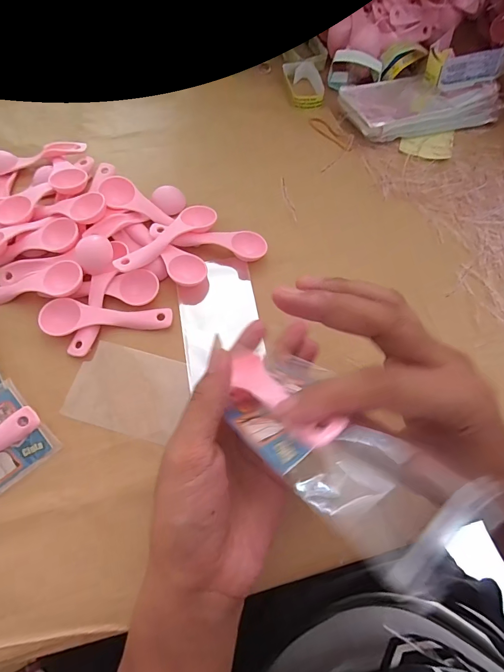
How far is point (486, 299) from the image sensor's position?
0.359m

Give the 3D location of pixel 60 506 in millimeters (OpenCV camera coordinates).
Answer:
(-142, 127, 271)

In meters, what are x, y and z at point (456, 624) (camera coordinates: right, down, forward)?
(0.200, 0.282, 0.357)

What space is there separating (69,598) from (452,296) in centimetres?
40.2

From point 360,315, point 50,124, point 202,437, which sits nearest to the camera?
point 360,315

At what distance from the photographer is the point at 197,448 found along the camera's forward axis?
19.6 centimetres

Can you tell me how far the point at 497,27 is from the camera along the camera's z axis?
528 mm

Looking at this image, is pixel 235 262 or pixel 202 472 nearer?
pixel 202 472

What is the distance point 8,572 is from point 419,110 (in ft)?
1.974

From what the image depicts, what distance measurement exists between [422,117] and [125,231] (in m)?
0.371

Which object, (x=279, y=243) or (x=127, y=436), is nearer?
(x=127, y=436)

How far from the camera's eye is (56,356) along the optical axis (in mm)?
317

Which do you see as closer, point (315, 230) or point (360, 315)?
point (360, 315)

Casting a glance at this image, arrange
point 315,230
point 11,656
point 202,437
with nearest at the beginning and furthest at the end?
point 202,437
point 11,656
point 315,230

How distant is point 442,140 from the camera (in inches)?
17.59

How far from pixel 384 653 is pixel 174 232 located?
16.08 inches

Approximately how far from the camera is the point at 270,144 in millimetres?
440

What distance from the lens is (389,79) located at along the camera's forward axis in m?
0.468

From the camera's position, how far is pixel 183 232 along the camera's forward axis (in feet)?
1.162

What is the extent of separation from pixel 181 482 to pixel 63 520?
5.45 inches

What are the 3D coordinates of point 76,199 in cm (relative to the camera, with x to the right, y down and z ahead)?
(-16.6, -12.9, 34.5)

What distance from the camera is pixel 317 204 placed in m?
0.392

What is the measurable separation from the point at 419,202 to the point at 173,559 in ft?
1.342
